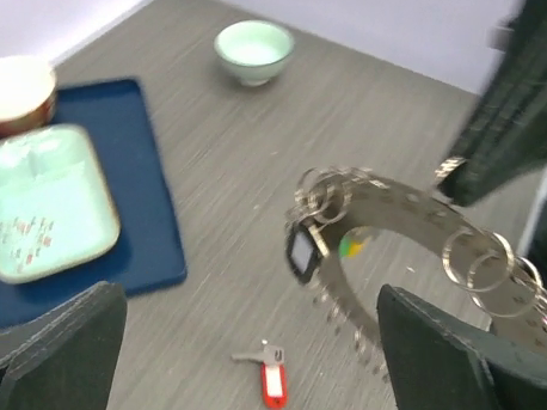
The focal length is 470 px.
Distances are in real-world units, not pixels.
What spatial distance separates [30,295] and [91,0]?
0.523 m

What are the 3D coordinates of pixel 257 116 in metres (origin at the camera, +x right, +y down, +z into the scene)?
(-0.023, -0.123, 0.668)

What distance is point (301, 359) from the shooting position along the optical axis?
44.7 cm

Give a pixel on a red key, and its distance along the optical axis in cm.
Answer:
[272, 375], 43.0 cm

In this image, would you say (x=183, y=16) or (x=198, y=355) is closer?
(x=198, y=355)

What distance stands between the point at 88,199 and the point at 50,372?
482mm

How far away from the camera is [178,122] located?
2.143 feet

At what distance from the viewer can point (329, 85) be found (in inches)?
28.39

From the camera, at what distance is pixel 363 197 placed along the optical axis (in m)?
0.198

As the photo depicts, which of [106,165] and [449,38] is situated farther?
[449,38]

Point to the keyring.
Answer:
(415, 254)

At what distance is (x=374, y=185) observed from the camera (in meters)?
0.191

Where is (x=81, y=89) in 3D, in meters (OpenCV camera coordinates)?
(-0.275, -0.166, 0.675)

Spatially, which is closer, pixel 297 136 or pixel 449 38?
pixel 297 136

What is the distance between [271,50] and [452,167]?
591 mm

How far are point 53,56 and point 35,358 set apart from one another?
2.512ft

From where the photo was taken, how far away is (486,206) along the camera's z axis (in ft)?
1.914

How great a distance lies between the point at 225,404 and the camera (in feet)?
1.363

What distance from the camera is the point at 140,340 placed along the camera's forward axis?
1.480 ft
